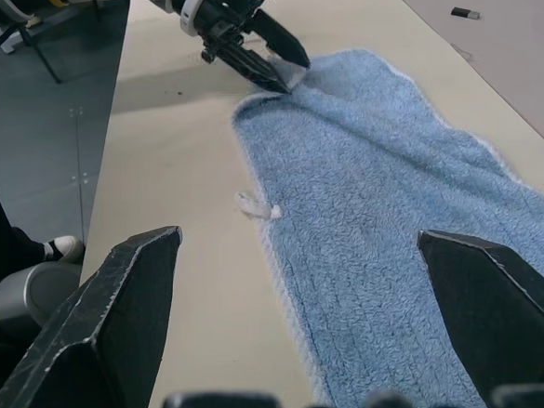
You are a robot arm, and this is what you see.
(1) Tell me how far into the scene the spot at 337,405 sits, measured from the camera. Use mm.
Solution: Maybe 193 mm.
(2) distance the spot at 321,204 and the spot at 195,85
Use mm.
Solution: roughly 207 mm
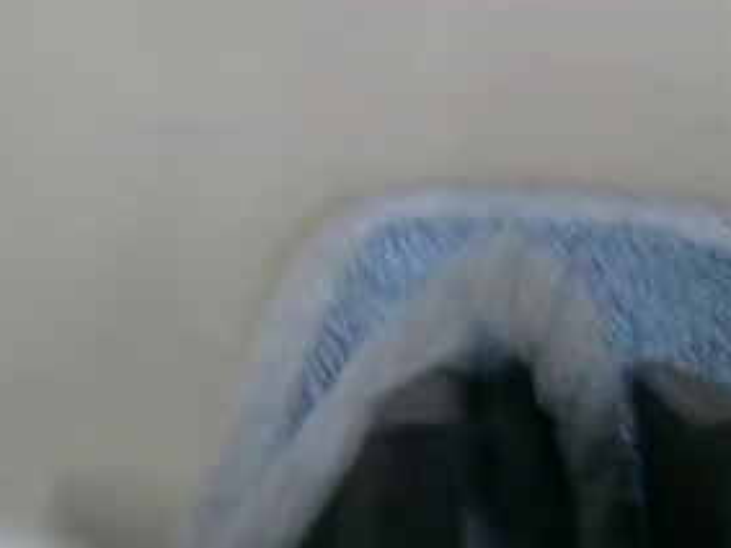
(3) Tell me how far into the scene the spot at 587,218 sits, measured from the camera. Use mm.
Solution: Maybe 137 mm.
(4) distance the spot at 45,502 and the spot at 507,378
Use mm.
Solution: roughly 71 mm
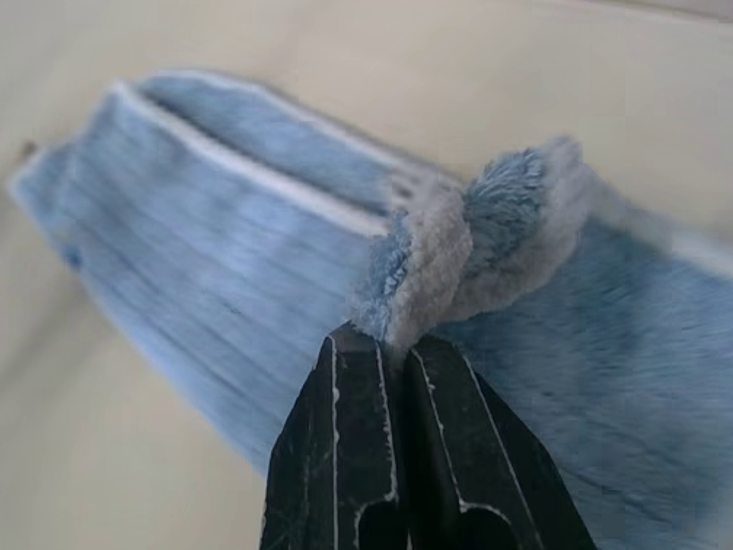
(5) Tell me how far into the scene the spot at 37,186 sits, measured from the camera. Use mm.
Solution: Maybe 302 mm.
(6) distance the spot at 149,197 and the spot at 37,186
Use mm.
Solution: roughly 89 mm
